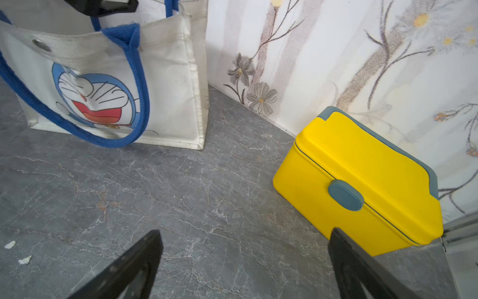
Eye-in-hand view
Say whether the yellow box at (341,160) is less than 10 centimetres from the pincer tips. No
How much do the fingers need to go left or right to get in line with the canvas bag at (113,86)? 17.9 centimetres to the left
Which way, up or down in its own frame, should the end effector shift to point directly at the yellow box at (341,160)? Down
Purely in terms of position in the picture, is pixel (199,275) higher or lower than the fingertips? Lower
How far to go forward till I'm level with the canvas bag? 17.6 centimetres
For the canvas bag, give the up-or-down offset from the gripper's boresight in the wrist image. 5.2 centimetres up
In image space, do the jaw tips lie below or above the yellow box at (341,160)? Below
